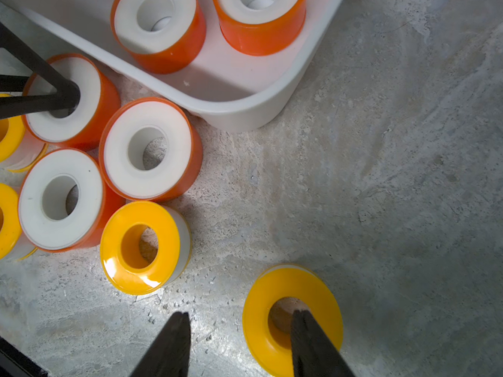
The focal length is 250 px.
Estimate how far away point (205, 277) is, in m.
0.181
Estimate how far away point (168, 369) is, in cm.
6.9
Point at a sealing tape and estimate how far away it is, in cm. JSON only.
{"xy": [156, 16], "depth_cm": 20.9}
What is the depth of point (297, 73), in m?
0.127
